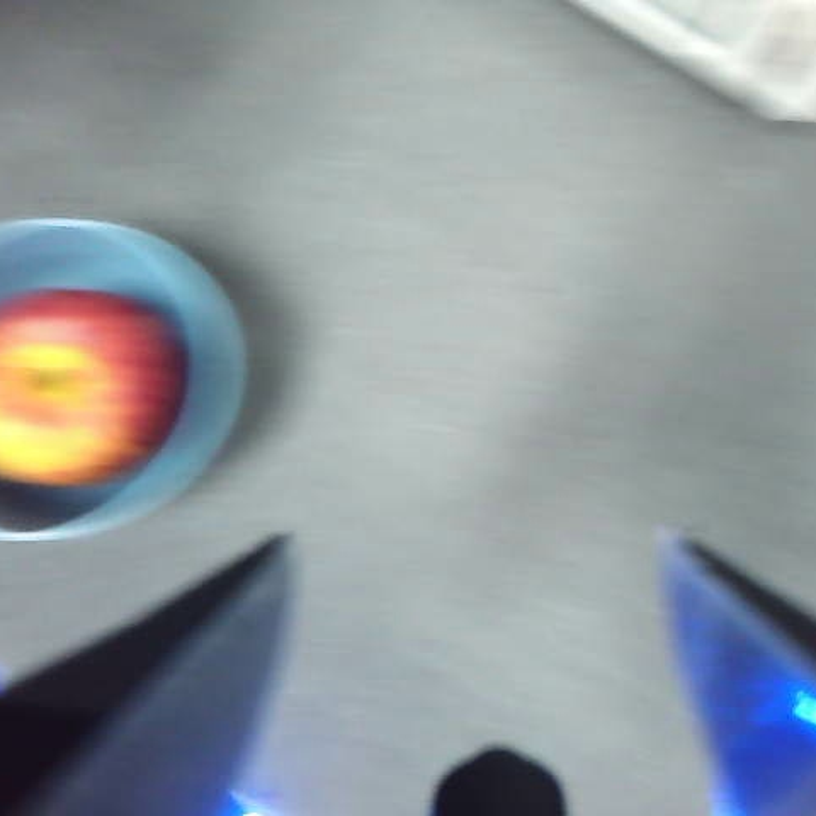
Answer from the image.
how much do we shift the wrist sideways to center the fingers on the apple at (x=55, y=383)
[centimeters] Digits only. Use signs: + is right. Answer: -15.0
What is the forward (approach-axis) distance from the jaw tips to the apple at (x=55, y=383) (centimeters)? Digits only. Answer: 13.7
